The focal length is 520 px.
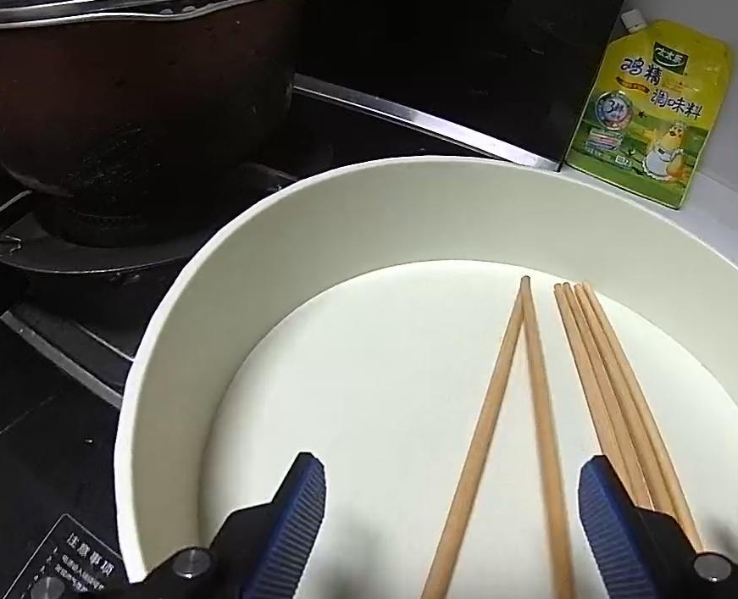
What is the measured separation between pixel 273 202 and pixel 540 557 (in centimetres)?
16.3

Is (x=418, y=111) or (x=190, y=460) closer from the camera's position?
(x=190, y=460)

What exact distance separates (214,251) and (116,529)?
0.372 feet

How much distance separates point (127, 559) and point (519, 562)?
12.9cm

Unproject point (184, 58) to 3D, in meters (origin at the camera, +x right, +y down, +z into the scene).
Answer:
(-0.079, -0.099, 0.188)

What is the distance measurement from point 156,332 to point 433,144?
0.368 meters

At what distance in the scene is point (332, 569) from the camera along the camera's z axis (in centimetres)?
15.2

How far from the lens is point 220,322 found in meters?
0.183

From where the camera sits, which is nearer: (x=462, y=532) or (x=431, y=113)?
(x=462, y=532)

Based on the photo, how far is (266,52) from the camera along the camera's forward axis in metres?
0.221

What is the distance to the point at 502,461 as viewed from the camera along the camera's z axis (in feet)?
0.621

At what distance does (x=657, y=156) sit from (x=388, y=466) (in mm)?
407

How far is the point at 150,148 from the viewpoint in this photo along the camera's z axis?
21.0cm

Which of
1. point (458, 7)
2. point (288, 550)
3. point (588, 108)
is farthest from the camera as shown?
point (588, 108)

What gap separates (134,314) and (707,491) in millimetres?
286

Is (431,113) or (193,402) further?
(431,113)

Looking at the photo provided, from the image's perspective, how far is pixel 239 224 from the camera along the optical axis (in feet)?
0.587

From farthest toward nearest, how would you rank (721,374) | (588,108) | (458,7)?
1. (588,108)
2. (458,7)
3. (721,374)

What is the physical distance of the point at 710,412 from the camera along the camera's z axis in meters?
0.220

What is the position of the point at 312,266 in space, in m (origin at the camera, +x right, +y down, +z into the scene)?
(-0.025, -0.015, 0.229)

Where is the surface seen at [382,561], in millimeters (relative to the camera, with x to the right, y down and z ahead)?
(2, 86, 156)

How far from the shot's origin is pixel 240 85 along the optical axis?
0.222m

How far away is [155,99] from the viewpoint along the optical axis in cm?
19.5
